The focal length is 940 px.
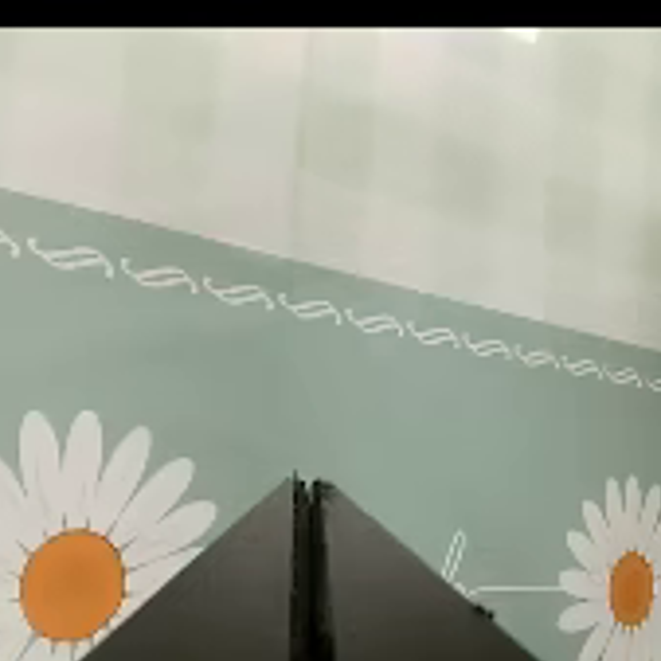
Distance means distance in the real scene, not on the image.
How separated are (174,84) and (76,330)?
0.103 metres

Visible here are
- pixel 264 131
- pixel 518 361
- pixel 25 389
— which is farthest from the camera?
pixel 518 361

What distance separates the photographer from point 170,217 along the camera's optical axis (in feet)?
1.163

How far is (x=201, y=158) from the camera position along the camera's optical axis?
14.35 inches

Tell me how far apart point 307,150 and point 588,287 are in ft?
0.609

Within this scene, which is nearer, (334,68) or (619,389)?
(334,68)

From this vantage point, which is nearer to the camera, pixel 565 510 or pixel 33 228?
pixel 33 228

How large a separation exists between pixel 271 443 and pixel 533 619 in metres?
0.173

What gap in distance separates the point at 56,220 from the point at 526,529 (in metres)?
0.265

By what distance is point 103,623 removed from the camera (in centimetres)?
32.4

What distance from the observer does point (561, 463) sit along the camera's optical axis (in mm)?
473

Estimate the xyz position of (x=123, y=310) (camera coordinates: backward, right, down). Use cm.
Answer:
(-34.0, -7.5, -0.7)

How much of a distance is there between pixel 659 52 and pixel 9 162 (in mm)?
390

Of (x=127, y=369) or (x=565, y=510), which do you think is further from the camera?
(x=565, y=510)

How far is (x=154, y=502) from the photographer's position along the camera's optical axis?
1.113ft

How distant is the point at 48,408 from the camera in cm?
32.0

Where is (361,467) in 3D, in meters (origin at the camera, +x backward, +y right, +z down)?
(-0.398, 0.013, 0.058)

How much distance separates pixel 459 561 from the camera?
1.395 feet

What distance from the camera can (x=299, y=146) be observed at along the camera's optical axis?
392mm

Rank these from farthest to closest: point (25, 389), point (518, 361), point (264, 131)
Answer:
1. point (518, 361)
2. point (264, 131)
3. point (25, 389)

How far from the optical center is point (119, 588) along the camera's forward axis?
0.328 meters

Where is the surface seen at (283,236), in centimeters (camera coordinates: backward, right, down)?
(-38.4, -1.9, -3.8)

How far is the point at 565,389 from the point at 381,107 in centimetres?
17.2
